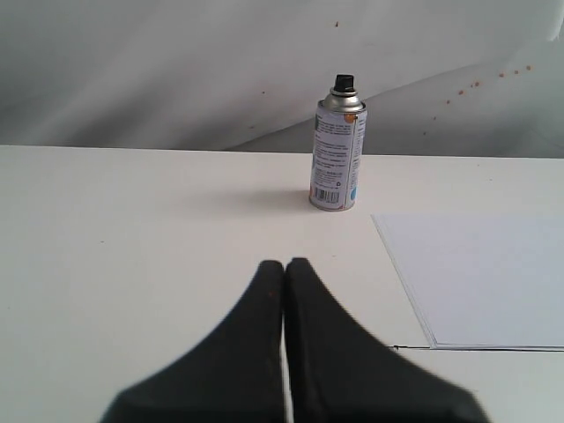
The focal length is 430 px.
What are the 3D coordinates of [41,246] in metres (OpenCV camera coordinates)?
(-0.256, 0.058, 0.470)

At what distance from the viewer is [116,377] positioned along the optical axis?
32.9 centimetres

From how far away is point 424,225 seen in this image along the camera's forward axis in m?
0.529

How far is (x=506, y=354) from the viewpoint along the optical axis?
1.183ft

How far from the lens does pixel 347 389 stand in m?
0.060

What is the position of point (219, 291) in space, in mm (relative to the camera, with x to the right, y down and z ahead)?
(-58, 95, 414)

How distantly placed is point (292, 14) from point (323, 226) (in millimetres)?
353

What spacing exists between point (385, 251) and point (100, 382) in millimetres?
303

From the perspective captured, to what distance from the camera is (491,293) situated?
0.426 meters

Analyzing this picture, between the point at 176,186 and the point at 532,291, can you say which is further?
the point at 176,186

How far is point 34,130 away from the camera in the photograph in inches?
29.91

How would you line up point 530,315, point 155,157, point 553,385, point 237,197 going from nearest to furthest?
1. point 553,385
2. point 530,315
3. point 237,197
4. point 155,157

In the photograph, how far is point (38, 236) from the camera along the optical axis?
484mm

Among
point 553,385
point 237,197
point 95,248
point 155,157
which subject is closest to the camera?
point 553,385

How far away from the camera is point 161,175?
62.6 centimetres

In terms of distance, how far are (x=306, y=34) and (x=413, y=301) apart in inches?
18.00

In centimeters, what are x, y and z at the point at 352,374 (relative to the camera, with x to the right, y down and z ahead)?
(1.1, 2.7, 6.4)

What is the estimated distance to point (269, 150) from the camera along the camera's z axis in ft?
2.583

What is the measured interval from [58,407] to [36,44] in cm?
58.7

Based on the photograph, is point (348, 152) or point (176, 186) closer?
point (348, 152)

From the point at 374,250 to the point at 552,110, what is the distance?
1.672 ft

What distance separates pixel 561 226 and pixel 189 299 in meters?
0.455

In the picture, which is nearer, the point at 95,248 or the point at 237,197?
the point at 95,248
